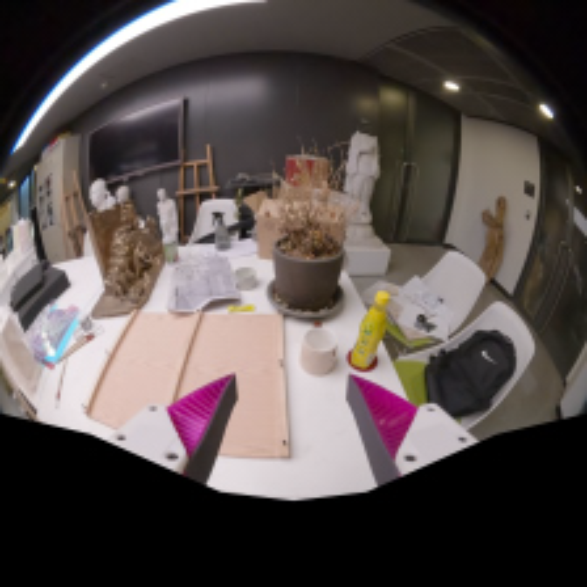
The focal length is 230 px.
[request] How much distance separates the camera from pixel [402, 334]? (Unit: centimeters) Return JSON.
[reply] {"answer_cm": 110.2}
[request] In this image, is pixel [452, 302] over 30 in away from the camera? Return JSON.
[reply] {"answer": true}
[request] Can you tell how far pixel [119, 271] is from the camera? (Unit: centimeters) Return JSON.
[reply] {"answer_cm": 68.4}
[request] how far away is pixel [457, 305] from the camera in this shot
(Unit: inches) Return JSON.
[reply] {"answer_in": 43.9}
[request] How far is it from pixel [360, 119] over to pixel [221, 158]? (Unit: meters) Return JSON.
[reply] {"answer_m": 1.752}
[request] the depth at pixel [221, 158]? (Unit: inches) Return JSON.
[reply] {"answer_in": 86.5}
